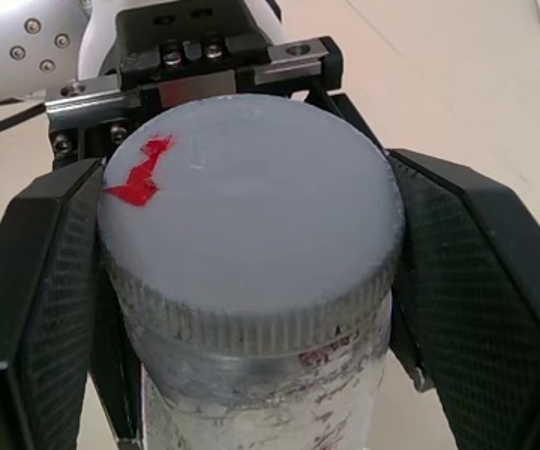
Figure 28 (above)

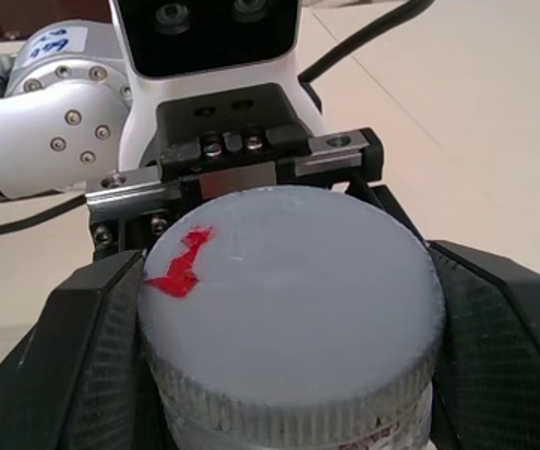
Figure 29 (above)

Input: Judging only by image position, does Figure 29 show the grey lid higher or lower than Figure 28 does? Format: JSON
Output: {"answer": "lower"}
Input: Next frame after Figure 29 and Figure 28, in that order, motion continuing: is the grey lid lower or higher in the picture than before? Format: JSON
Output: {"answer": "higher"}
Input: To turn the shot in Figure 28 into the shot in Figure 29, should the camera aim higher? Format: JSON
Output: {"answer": "yes"}
